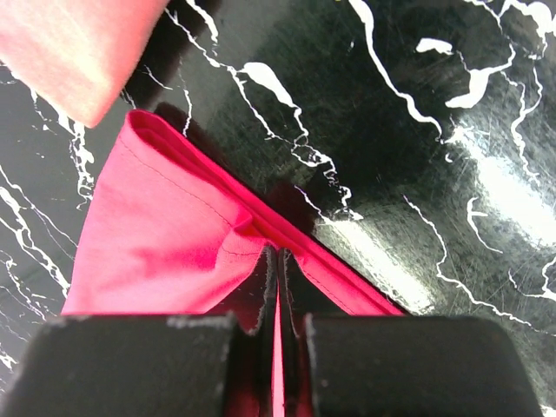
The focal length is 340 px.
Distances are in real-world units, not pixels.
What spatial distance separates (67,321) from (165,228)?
0.156 m

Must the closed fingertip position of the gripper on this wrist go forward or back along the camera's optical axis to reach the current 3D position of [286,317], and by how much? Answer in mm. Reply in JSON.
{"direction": "back", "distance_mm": 70}

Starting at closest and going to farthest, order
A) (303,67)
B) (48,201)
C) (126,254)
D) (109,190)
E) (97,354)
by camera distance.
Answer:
(97,354) → (303,67) → (109,190) → (126,254) → (48,201)

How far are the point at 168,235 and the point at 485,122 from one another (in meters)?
0.158

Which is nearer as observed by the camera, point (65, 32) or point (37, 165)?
point (65, 32)

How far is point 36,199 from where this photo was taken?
0.777 feet

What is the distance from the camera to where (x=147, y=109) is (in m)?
0.171

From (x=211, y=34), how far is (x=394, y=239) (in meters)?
0.120

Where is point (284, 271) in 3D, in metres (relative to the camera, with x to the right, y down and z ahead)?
(0.001, 0.020, 0.114)

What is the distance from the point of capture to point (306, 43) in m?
0.132

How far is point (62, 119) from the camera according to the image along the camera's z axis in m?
0.195

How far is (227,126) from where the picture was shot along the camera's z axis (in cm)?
16.0

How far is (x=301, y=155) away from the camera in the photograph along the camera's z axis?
0.153 m

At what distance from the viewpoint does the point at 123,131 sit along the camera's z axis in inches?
6.22

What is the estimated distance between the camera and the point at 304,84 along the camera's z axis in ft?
0.456

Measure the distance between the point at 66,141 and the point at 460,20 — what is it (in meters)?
0.209

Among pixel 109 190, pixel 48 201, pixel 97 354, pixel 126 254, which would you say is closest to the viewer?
pixel 97 354

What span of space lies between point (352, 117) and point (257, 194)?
2.34 inches

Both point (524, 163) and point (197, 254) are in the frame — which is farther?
point (197, 254)

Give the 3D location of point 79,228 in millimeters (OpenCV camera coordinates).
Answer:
(-140, 11, 233)

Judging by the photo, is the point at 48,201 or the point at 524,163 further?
the point at 48,201

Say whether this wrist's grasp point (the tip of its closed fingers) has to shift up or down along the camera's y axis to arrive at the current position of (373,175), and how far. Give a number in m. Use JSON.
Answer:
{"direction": "up", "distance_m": 0.035}

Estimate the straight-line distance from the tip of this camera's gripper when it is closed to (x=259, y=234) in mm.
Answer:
23

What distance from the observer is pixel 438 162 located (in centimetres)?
13.4

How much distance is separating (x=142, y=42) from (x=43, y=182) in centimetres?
14.6

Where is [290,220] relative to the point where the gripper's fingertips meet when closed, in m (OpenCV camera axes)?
(0.006, -0.015, 0.020)

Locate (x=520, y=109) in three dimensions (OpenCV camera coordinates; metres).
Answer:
(0.083, -0.036, 0.117)
